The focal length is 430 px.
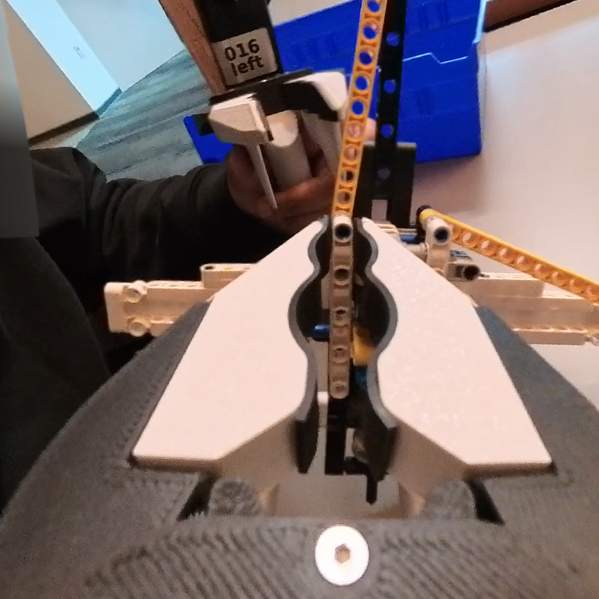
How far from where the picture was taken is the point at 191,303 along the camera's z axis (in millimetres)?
173

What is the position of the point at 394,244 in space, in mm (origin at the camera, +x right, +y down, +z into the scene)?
(27, -16, 113)

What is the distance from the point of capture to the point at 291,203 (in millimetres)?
284

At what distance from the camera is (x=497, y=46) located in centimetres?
46.7

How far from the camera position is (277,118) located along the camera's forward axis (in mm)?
273

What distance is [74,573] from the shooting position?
5.8 centimetres

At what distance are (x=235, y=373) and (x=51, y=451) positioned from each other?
29 mm

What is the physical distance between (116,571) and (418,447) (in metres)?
0.043

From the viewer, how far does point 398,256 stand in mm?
108

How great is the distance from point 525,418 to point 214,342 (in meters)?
0.058

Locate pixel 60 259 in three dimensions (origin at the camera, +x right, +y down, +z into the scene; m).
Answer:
(-0.202, -0.039, 0.395)

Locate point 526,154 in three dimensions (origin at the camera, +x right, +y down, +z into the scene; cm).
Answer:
(19.5, -12.4, 33.3)

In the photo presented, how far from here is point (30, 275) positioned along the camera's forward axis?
13.62 inches

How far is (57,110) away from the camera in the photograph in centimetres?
375.2

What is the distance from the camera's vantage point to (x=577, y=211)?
277 millimetres
